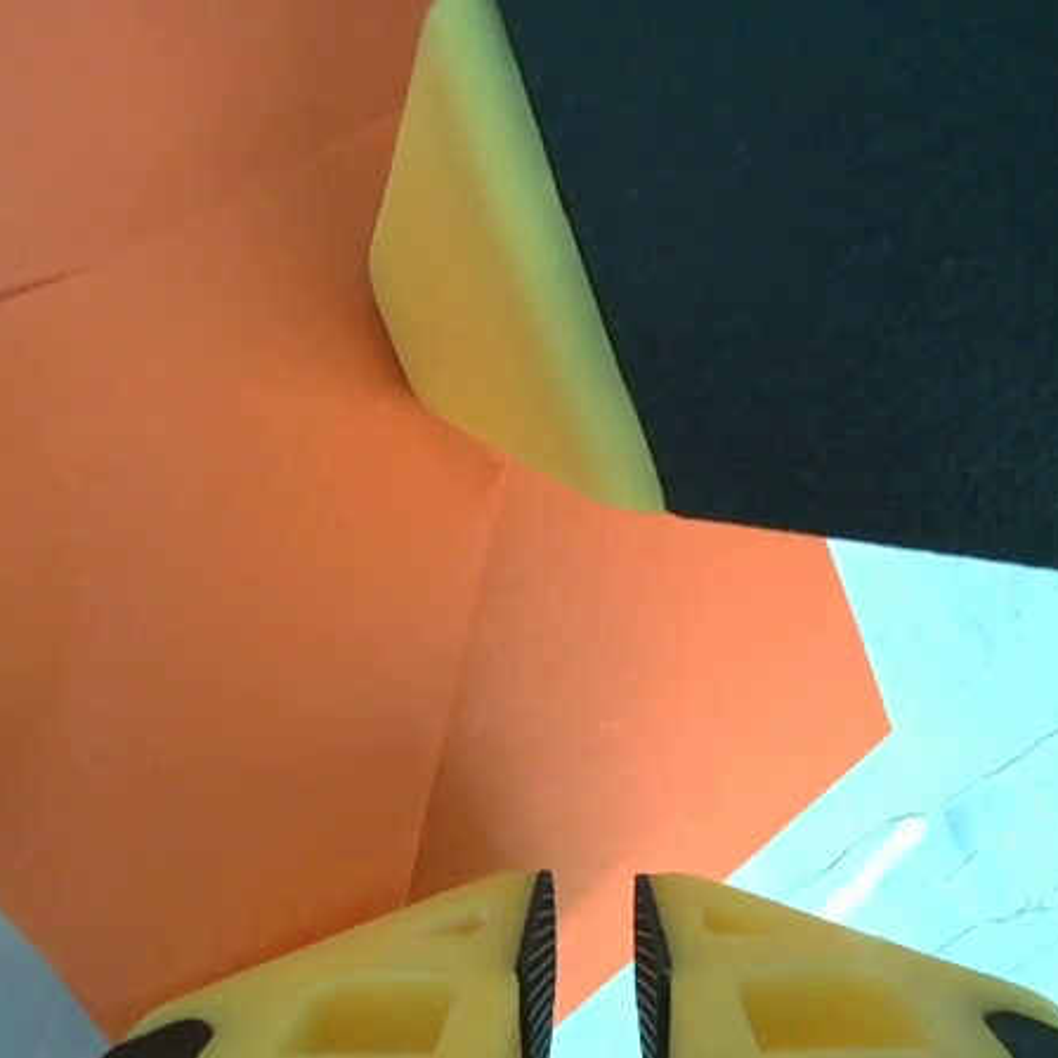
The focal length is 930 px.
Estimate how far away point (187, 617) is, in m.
0.083
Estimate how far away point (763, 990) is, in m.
0.069
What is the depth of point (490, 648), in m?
0.099
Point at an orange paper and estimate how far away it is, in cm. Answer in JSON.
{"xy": [230, 660], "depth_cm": 8.5}
